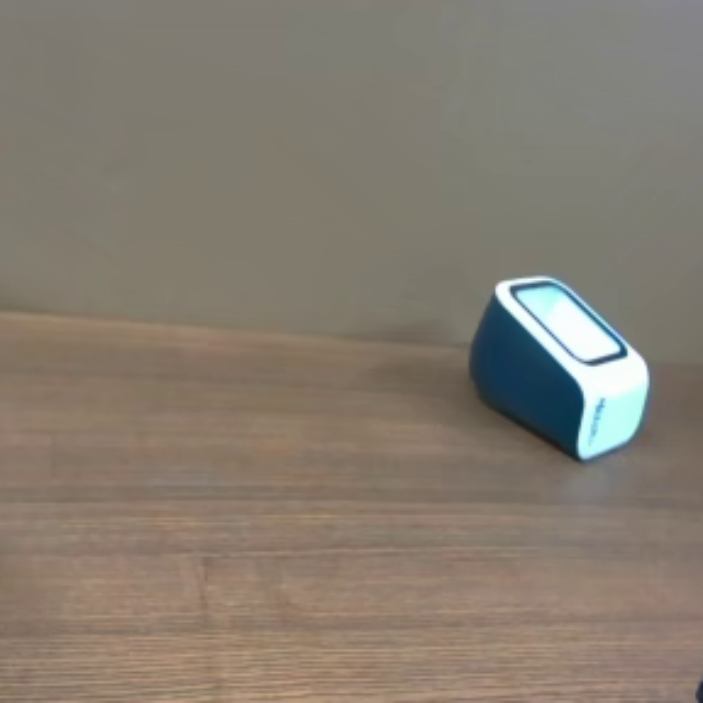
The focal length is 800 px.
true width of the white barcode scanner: 127 millimeters
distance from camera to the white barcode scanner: 533 millimeters
